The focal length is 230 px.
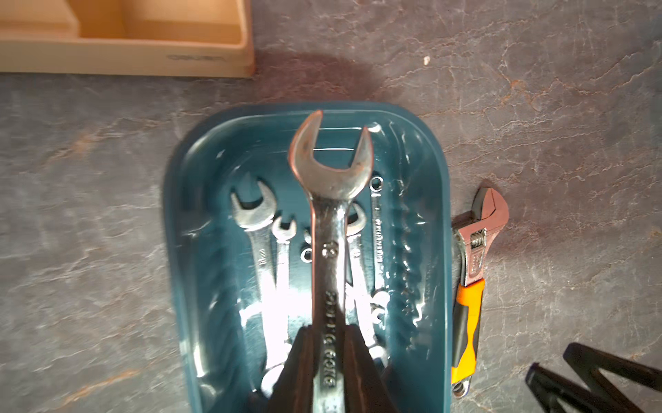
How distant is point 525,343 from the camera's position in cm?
26.2

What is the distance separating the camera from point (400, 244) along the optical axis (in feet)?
0.654

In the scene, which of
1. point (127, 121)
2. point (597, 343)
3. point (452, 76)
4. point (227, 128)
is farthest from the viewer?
point (597, 343)

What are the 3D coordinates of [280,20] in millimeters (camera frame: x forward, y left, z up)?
(179, 37, 133)

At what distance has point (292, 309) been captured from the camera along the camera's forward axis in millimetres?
201

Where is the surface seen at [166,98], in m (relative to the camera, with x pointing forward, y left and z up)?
(0.170, 0.119, 0.073)

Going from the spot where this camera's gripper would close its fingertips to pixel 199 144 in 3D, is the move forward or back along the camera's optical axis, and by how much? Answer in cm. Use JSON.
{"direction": "forward", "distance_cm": 2.3}

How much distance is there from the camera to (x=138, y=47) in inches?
4.93

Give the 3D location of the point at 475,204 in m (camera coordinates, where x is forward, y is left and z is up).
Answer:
(0.226, -0.143, 0.000)

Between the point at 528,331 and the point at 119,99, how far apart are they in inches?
17.17

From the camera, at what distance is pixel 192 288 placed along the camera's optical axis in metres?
0.132

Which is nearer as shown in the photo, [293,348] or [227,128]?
[293,348]

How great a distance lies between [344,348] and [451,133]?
20.4cm

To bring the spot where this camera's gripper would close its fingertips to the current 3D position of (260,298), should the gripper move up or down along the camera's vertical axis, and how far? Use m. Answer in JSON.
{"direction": "down", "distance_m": 0.023}

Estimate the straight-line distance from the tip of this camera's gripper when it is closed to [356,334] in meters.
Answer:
0.014

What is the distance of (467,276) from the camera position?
22.5cm

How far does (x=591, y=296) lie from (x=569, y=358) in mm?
173

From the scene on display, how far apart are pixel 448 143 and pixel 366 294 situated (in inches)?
5.94

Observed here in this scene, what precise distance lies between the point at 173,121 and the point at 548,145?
349mm

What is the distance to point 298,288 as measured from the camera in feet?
0.658

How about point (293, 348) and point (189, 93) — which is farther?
point (189, 93)

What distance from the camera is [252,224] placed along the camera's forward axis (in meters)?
0.182

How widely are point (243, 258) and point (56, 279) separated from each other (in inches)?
5.21

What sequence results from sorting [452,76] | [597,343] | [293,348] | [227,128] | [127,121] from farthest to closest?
[597,343] > [452,76] > [127,121] > [227,128] > [293,348]

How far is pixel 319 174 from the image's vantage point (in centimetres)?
7.8

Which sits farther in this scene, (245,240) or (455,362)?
(455,362)

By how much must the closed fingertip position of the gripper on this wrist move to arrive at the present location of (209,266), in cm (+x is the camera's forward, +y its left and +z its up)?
(6.2, 8.0, 1.1)
